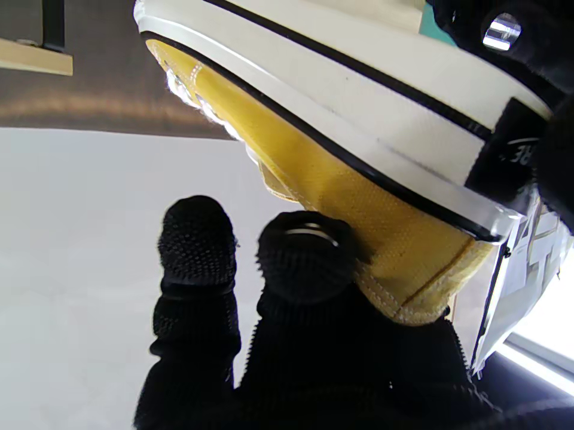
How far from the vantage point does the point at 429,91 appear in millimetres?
79

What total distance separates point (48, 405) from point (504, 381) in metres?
2.570

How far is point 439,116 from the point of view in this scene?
0.079 metres

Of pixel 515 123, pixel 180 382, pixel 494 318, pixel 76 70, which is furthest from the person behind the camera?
pixel 494 318

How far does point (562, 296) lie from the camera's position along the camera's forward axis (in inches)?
81.19

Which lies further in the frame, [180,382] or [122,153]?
[122,153]

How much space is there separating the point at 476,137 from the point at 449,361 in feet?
0.220

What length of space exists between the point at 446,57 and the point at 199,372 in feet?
0.362

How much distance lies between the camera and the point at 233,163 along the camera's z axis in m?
0.525

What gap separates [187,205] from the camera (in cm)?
9.9

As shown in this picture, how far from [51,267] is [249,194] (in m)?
0.267

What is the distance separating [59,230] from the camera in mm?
402

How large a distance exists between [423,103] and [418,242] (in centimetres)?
3.6

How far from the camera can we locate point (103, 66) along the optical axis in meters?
0.408

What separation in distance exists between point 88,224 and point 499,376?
2.629 metres

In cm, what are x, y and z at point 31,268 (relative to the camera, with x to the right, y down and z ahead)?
(-28.1, 5.9, 39.5)

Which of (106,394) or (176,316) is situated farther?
(106,394)

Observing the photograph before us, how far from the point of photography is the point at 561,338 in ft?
6.803

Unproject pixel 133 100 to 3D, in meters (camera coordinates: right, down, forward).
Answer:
(-0.190, -0.145, 0.432)

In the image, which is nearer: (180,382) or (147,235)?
(180,382)

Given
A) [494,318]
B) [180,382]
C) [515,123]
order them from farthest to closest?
[494,318], [180,382], [515,123]

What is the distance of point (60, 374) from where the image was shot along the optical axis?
43.7 centimetres

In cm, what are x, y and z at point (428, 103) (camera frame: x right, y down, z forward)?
(3.6, -2.9, 8.0)
